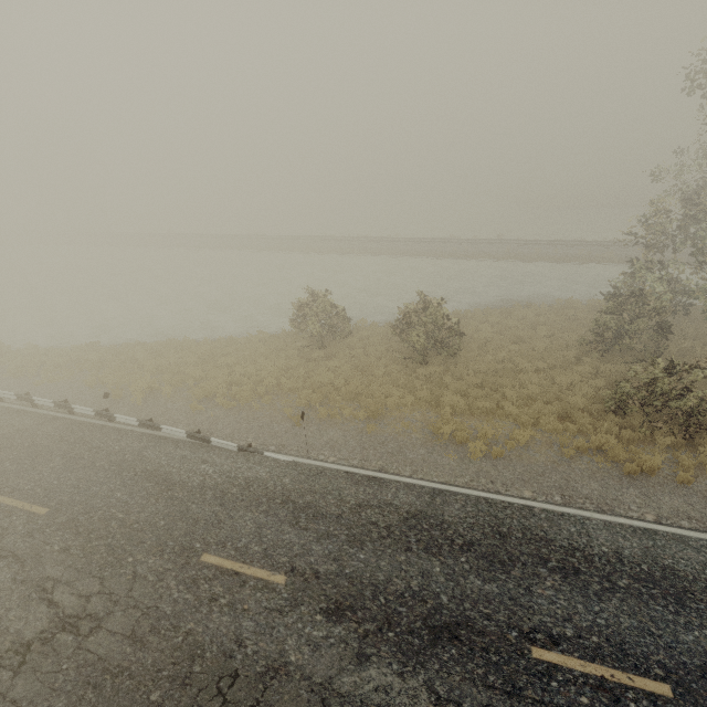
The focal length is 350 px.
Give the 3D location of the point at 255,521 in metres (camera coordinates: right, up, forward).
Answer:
(-2.61, -4.50, 9.45)

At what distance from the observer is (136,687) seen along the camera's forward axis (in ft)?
21.6

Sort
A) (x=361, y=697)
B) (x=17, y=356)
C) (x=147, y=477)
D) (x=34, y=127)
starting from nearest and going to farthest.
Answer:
(x=361, y=697) < (x=147, y=477) < (x=17, y=356) < (x=34, y=127)

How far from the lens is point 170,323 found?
77.4 feet

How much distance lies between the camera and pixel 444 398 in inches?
547

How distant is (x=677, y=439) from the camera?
11445mm

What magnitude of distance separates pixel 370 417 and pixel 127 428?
9.14 meters

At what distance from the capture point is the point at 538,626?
7.09 meters

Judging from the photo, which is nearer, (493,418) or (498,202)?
(493,418)

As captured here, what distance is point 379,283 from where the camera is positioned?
29.0 metres

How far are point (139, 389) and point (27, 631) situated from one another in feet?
31.0

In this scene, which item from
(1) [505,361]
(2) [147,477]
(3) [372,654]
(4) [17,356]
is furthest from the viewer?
(4) [17,356]

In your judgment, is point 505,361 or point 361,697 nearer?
point 361,697

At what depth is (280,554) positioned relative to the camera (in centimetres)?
864

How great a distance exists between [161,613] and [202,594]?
32.9 inches

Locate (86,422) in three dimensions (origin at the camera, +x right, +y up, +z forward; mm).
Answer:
(-10312, -2669, 13664)

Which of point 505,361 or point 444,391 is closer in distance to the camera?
point 444,391

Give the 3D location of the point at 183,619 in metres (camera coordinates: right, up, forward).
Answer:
(-3.60, -5.64, 7.50)

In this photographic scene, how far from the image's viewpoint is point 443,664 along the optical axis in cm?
664
